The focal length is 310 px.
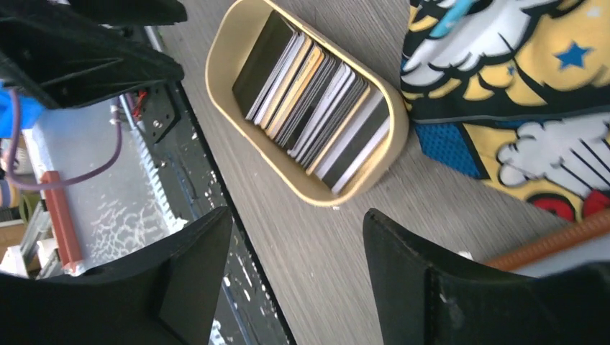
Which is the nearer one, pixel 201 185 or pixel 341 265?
pixel 341 265

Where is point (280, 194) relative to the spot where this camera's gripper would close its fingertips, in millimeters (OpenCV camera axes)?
(-18, 0, 158)

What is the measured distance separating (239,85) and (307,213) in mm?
138

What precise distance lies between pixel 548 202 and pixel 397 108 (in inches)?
4.15

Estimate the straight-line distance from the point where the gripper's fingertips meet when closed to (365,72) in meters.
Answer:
0.107

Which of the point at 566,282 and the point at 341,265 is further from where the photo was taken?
the point at 341,265

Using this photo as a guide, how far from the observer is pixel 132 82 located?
208 millimetres

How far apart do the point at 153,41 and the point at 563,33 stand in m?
0.425

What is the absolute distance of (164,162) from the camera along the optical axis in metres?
0.414

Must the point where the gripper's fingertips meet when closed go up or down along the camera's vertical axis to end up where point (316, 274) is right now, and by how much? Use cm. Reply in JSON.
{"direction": "down", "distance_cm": 7.4}

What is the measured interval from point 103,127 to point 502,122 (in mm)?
559

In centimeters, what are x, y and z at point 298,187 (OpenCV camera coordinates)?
(-0.2, 0.8, 24.3)

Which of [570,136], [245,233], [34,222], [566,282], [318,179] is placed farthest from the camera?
[34,222]

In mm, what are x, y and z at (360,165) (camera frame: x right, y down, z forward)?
(46, -8, 240)

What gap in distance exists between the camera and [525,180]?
189 mm

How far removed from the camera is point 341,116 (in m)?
0.234

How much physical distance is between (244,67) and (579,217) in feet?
0.899

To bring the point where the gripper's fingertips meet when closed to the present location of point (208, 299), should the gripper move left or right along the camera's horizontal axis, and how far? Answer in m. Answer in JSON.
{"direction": "left", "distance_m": 0.031}

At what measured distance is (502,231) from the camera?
200mm

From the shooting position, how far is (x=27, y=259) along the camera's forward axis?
0.780 m

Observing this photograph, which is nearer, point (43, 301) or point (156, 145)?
point (43, 301)

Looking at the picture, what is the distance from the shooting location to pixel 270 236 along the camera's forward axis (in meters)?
0.321

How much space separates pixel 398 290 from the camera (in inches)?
3.77

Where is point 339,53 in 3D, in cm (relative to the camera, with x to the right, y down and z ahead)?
(2.6, -8.4, 21.3)

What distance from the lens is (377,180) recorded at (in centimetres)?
24.5

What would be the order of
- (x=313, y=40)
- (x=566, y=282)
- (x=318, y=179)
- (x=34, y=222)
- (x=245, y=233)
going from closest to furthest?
1. (x=566, y=282)
2. (x=313, y=40)
3. (x=318, y=179)
4. (x=245, y=233)
5. (x=34, y=222)
